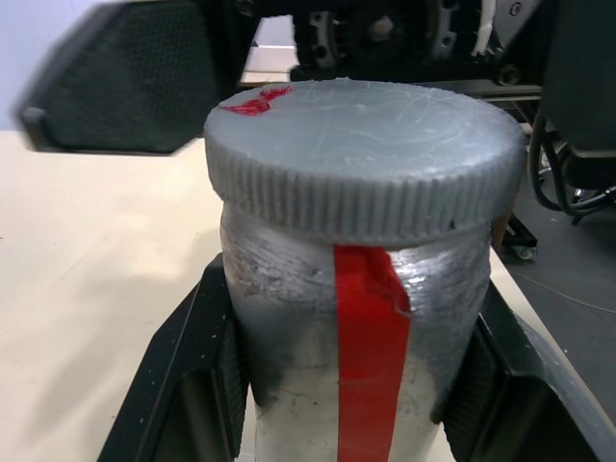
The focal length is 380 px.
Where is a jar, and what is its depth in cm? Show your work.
Location: (355, 338)
Edge pixels: (224, 270), (488, 270)
Apparent size = 488 - 224 = 264 px
Actual size ≈ 4.3 cm
Distance = focal length * actual size / apparent size = 380 * 4.3 / 264 = 6.2 cm
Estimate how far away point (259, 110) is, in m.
0.064
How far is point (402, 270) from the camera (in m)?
0.054
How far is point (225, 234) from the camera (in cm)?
6.2
